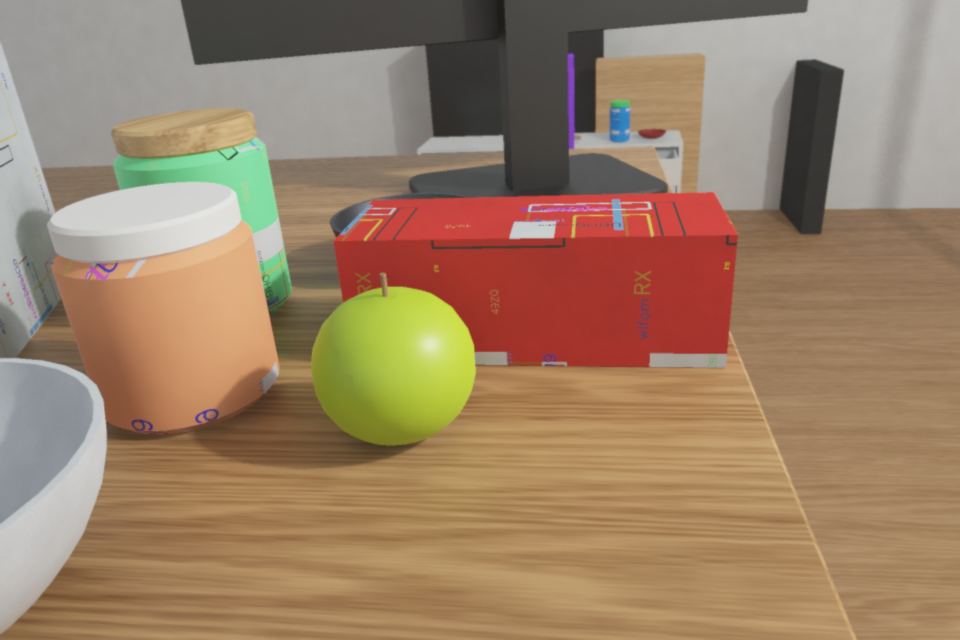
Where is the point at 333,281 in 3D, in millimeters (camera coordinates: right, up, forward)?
(-104, 27, 513)

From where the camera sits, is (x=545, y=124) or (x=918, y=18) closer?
(x=545, y=124)

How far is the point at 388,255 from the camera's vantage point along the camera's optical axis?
36.6 centimetres

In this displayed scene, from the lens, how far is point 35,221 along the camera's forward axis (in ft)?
1.61

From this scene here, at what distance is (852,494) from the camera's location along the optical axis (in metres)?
1.40

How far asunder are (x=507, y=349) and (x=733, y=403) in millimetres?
114

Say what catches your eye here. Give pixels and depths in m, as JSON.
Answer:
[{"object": "monitor", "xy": [521, 63], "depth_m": 0.620}]

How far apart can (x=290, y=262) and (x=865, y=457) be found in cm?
138.2

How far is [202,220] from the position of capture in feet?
1.04

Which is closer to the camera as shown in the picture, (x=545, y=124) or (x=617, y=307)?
(x=617, y=307)

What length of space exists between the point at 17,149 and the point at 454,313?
0.35 metres

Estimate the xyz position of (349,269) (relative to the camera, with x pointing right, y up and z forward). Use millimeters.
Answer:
(-67, 26, 372)

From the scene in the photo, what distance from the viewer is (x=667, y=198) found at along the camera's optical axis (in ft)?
1.29

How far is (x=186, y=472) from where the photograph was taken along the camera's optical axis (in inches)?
12.40

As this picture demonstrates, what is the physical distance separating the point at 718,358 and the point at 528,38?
0.37 metres

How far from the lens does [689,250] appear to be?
1.124 ft

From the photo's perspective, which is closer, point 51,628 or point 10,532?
point 10,532

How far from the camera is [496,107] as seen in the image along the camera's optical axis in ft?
9.06
